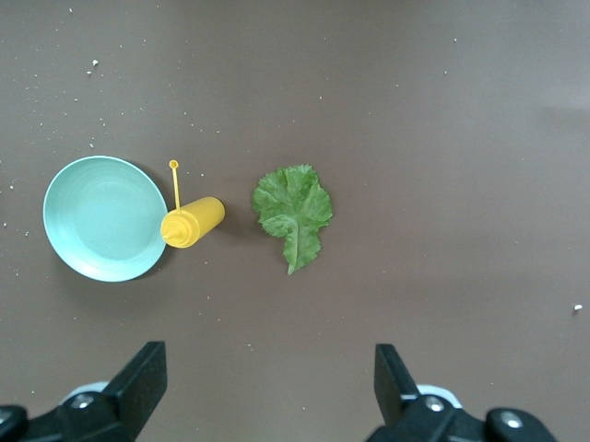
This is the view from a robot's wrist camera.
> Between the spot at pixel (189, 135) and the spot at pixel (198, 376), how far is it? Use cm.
40.7 centimeters.
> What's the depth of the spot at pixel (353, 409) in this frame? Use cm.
61.9 centimeters.
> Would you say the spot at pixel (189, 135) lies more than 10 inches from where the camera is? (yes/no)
Yes.
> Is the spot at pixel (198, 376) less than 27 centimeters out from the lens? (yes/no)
No.
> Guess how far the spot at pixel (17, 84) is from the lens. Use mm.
537 millimeters.
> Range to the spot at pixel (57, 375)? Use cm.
62.5 centimeters.
